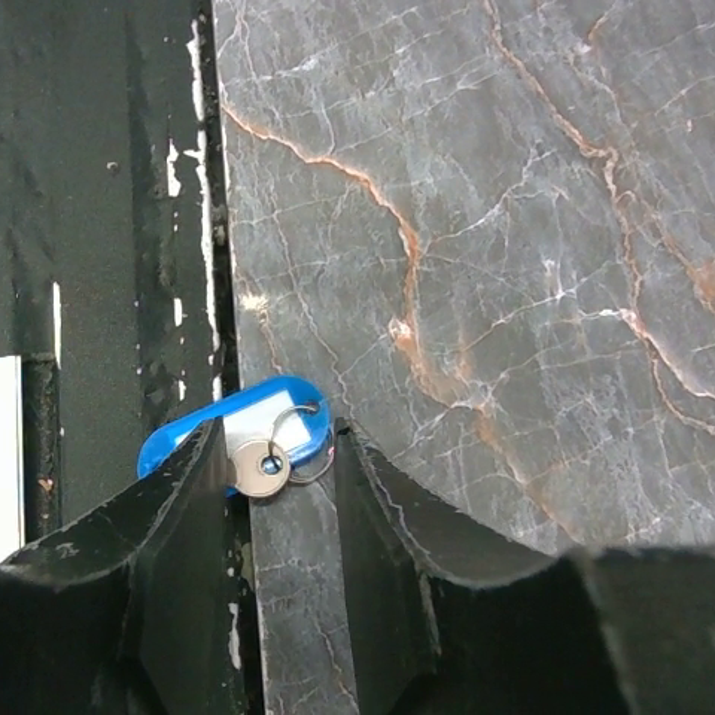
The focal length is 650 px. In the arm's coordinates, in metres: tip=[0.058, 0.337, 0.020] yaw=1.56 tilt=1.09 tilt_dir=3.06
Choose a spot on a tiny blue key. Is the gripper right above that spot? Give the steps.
Tiny blue key: at (282, 401)
Going straight down, the gripper lands at: (275, 434)
Error right in the image ≈ 0.001 m
Error up in the image ≈ 0.008 m
Image right, in the arm's axes = (cos(yaw), sin(yaw)) = (cos(1.56), sin(1.56)) = (0.011, 1.000)
Image up, in the arm's axes = (-sin(yaw), cos(yaw)) = (-1.000, 0.011)
Move = error right × image right + error up × image up = 0.001 × (0.011, 1.000) + 0.008 × (-1.000, 0.011) = (-0.008, 0.001) m
Target = tip + move = (0.058, 0.337) + (-0.008, 0.001) = (0.050, 0.338) m
Length of the move = √((-0.008)² + 0.001²) = 0.008 m
Lined up (within 0.02 m)? 0.008 < 0.02, so yes
